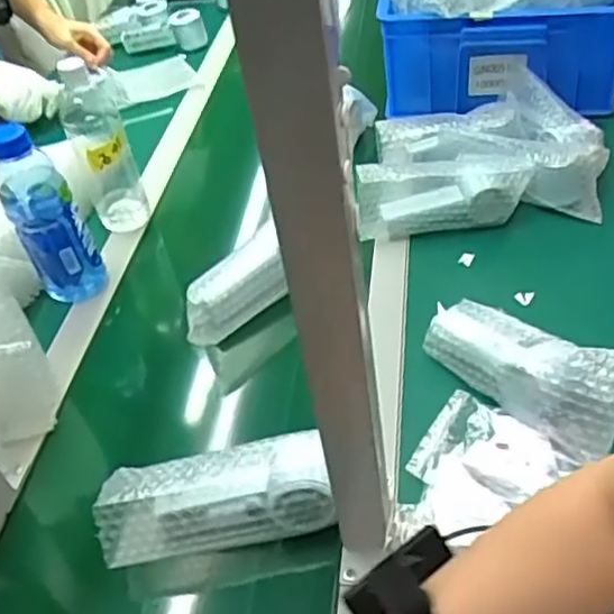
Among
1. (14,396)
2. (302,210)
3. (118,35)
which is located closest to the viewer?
(14,396)

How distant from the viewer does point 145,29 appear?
1323 millimetres

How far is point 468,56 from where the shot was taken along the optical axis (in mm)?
939

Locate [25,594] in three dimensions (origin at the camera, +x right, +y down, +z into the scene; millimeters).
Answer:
(-277, 284, 734)

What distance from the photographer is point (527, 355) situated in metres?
0.611

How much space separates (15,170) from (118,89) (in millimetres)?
450

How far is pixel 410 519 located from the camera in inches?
23.00

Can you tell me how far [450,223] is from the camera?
2.736ft

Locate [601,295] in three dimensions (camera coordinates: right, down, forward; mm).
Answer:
(347, -13, 814)

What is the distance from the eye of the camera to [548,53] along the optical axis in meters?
0.889

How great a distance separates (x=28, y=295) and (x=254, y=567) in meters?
0.432

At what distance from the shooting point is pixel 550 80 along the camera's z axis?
91.5 centimetres

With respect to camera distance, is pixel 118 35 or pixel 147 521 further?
pixel 118 35

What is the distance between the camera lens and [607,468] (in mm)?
359

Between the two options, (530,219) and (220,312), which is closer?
(220,312)

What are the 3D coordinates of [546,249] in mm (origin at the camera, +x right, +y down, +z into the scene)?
(285, -68, 824)

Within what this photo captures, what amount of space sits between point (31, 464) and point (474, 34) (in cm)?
72.9

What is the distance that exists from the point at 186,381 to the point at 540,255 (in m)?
0.587

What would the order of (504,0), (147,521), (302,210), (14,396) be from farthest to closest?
1. (504,0)
2. (302,210)
3. (14,396)
4. (147,521)

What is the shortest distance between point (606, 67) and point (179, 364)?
0.745 m

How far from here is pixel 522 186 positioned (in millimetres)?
817

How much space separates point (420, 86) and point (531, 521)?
32.37 inches

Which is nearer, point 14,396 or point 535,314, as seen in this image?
point 14,396
